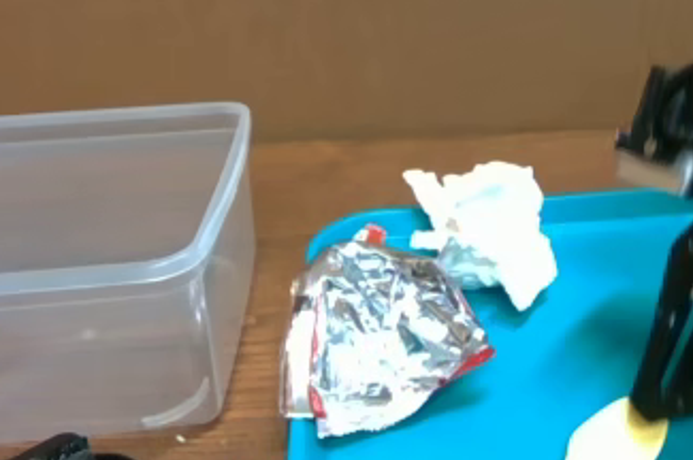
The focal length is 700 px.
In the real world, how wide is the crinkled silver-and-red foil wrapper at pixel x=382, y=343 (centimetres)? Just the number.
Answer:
9.3
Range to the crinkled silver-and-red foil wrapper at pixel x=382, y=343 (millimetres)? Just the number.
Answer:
319
